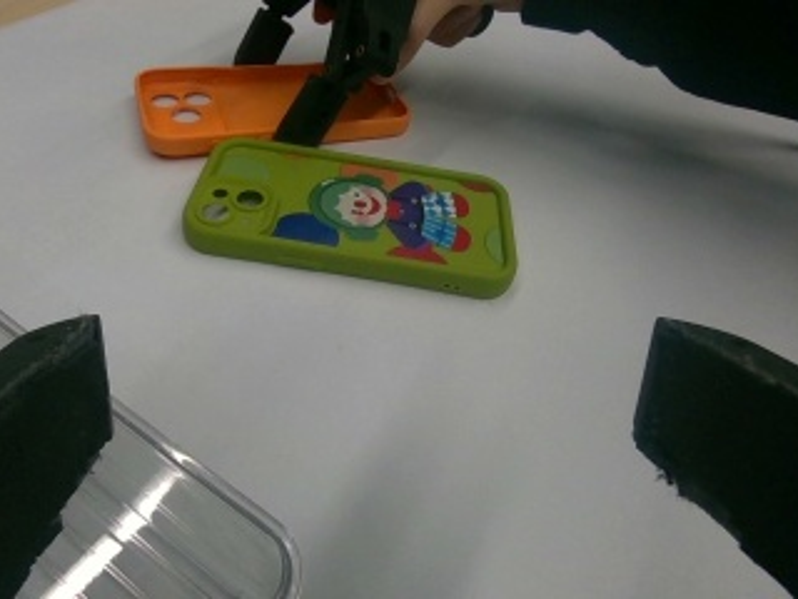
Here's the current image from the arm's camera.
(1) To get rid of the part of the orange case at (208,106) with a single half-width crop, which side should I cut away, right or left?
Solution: left
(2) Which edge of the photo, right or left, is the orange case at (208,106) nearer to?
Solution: left
